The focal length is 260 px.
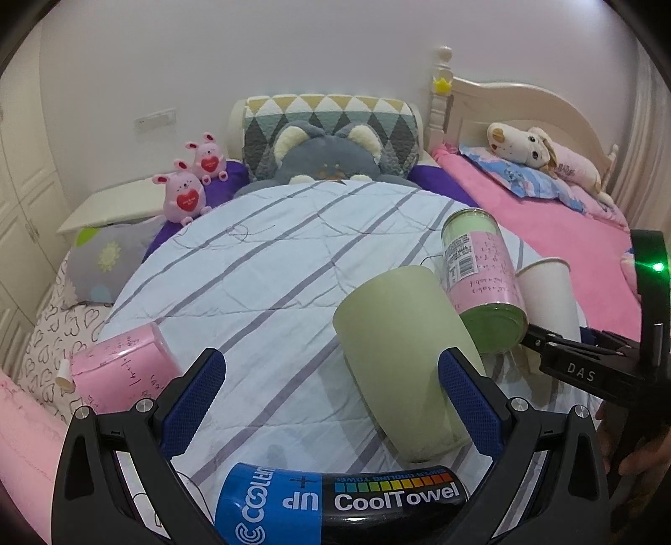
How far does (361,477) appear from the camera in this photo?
3.58 inches

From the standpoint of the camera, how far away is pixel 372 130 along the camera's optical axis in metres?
0.78

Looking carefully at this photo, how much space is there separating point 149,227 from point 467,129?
1367mm

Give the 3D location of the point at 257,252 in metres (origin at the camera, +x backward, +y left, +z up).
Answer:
(-0.259, 0.074, 0.023)

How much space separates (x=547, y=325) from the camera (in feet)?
0.47

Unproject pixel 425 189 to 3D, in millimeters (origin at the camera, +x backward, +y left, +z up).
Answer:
(-752, -305, 270)

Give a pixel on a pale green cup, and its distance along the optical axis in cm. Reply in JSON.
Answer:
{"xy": [403, 361], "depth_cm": 12.0}

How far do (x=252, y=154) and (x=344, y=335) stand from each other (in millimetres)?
865

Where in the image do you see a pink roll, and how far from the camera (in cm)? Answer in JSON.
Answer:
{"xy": [118, 369], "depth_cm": 10.2}

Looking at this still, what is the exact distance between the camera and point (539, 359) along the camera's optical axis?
144mm

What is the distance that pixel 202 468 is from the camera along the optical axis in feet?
0.37

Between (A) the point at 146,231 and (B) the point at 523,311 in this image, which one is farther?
(A) the point at 146,231

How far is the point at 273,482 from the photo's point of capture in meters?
0.08

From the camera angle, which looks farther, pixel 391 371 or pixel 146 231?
pixel 146 231

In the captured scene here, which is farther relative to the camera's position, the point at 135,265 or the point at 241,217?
the point at 135,265

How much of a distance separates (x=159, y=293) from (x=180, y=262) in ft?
0.15

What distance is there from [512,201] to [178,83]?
139.7cm

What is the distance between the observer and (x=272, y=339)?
190mm

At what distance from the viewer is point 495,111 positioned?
840mm
